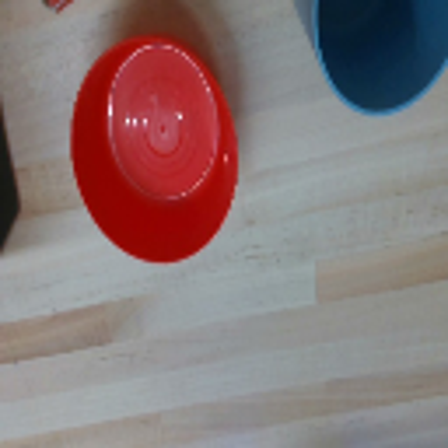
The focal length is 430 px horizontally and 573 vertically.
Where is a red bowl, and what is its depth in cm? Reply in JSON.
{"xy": [155, 145], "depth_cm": 34.2}
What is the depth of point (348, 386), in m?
0.440
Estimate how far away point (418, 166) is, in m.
0.352
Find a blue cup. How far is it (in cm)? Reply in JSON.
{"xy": [379, 57], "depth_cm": 27.1}
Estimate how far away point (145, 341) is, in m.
0.416
